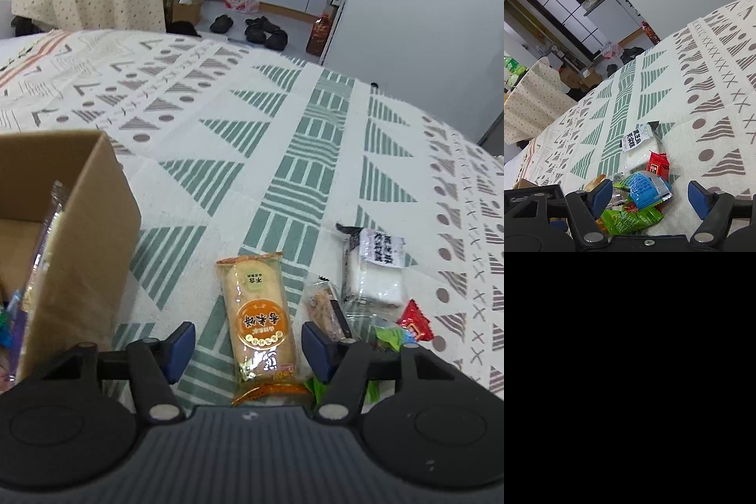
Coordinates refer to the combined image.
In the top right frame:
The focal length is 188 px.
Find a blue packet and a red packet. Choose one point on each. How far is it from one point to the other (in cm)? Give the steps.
Blue packet: pixel (646, 191), depth ≈ 16.8 cm
Red packet: pixel (656, 164), depth ≈ 19.3 cm
Difference in the image plane ≈ 2.4 cm
Depth difference = 19.3 − 16.8 = 2.5 cm
Distance = √(difference in the image plane² + depth difference²) = √(2.4² + 2.5²) = 3.5 cm
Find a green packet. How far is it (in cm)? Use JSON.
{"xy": [631, 219], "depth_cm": 17.6}
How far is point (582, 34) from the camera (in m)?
2.738
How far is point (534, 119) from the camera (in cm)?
86.2
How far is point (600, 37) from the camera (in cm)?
279.5
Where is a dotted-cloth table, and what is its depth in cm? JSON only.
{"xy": [530, 103], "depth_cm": 83.5}
